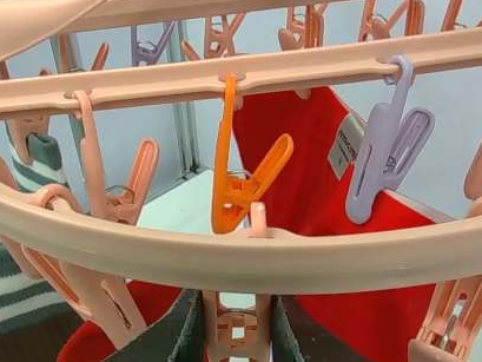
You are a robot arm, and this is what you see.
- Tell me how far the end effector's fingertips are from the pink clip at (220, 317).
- ~2.1 centimeters
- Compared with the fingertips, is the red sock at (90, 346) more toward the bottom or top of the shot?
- bottom
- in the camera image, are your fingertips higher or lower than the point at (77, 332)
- higher
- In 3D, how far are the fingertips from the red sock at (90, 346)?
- ~6.6 centimeters
